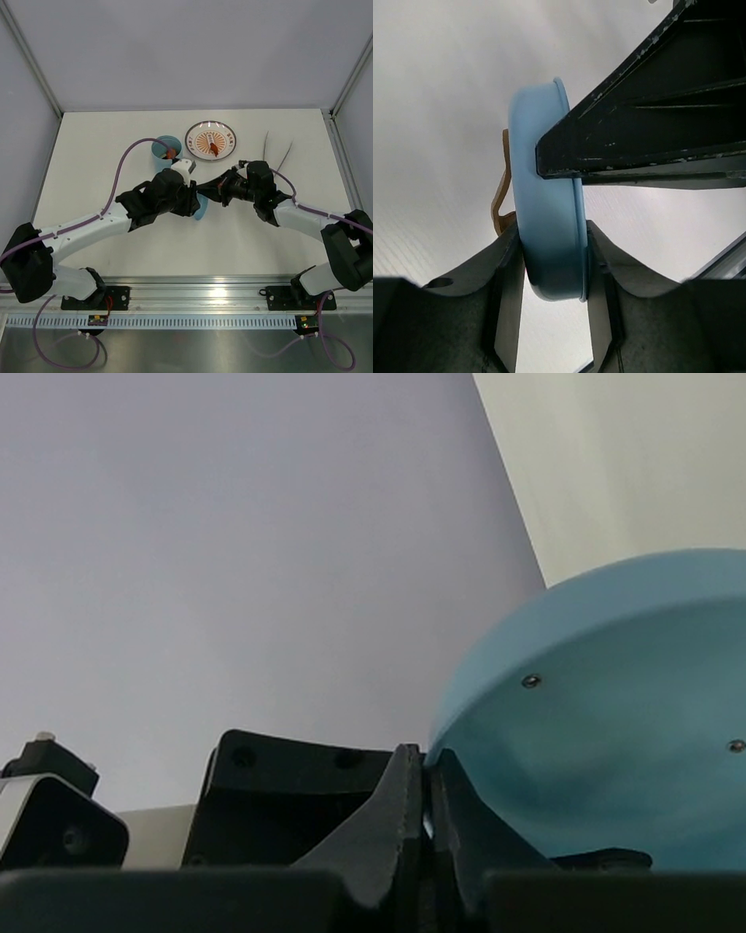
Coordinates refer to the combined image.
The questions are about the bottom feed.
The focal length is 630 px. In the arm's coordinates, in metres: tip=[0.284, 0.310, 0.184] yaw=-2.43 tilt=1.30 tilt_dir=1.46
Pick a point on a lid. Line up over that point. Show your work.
Lid: at (701, 715)
Going straight down, the gripper lands at: (512, 723)
Error right in the picture ≈ 0.016 m
Error up in the picture ≈ -0.003 m
Picture right, in the arm's axes = (cos(yaw), sin(yaw)) = (cos(-2.43), sin(-2.43)) = (-0.757, -0.653)
Picture up, in the arm's axes = (-sin(yaw), cos(yaw)) = (0.653, -0.757)
Move = error right * picture right + error up * picture up = 0.016 * (-0.757, -0.653) + (-0.003) * (0.653, -0.757) = (-0.014, -0.008) m
Target = tip + move = (0.284, 0.310) + (-0.014, -0.008) = (0.270, 0.302) m
Distance to move = sqrt((-0.014)^2 + (-0.008)^2) = 0.016 m
Lined up to begin with (within 0.02 m)? 0.016 < 0.02, so yes
